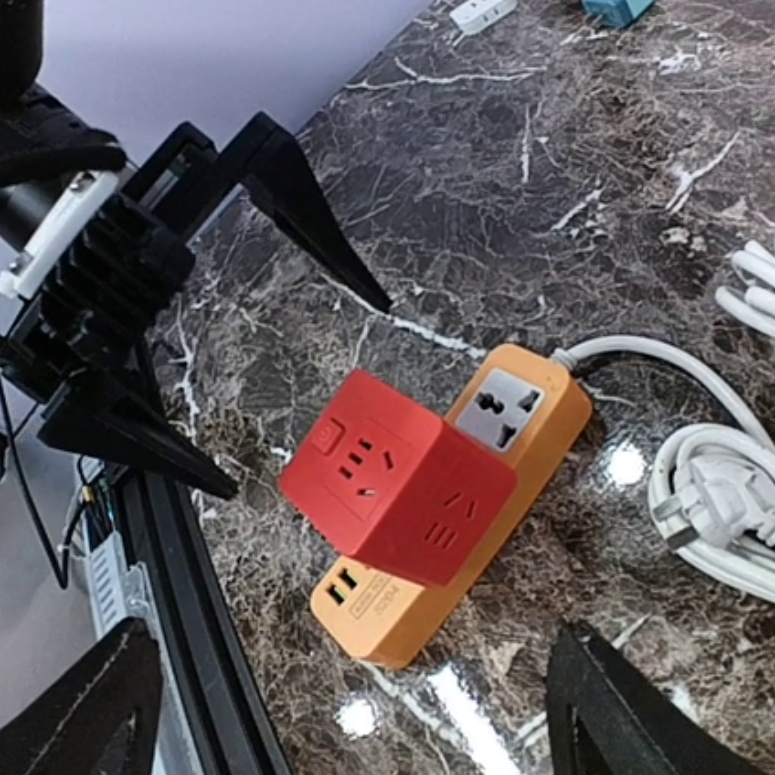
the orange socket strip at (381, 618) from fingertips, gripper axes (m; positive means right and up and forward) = [0.01, -0.13, 0.11]
